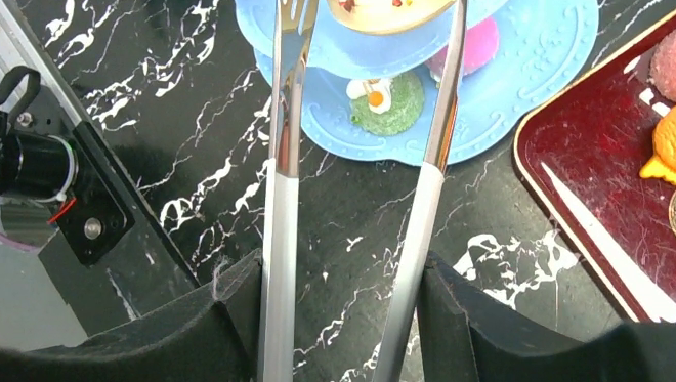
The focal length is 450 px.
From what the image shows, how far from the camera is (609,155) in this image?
0.939ft

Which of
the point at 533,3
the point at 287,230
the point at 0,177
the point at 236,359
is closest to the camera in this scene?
the point at 236,359

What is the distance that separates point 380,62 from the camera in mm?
229

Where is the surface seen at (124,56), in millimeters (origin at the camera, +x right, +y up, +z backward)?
(-209, 131, -452)

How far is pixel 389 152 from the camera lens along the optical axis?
329mm

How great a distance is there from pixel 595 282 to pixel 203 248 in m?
0.311

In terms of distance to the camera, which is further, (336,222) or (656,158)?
(336,222)

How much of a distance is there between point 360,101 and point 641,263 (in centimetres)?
21.7

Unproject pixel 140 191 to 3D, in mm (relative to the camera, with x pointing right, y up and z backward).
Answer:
(-184, 0, -427)

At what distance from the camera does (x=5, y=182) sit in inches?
15.18

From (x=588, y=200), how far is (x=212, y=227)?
0.981 ft

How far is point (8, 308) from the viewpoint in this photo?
1.556 ft

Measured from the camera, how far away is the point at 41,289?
0.460 m

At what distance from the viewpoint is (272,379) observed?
4.70 inches

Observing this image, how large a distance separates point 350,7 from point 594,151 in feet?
0.679

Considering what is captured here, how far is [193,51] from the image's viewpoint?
423mm

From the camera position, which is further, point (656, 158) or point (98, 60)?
point (98, 60)

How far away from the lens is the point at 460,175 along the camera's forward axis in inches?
12.74

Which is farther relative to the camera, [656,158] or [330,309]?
[330,309]

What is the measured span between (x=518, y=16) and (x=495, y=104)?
2.60 inches

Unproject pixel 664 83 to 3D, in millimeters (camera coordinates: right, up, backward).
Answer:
(208, 69, -271)

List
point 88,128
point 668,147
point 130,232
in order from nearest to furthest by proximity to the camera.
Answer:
point 668,147
point 130,232
point 88,128

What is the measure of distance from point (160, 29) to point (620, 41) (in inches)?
15.53
